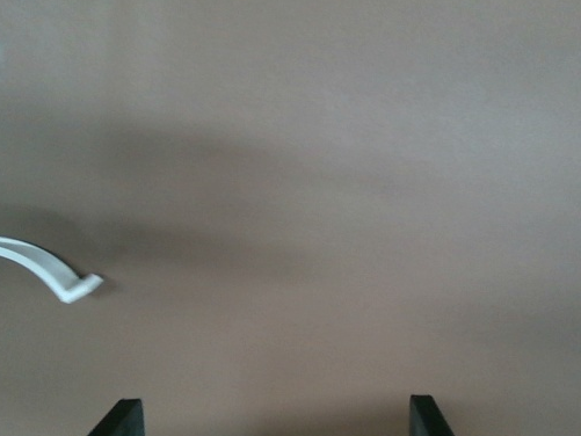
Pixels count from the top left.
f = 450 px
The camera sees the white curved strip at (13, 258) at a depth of 371 millimetres.
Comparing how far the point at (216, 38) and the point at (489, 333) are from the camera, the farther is the point at (489, 333).
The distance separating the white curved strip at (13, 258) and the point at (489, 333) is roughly 430 millimetres.
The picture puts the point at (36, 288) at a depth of 400 millimetres.
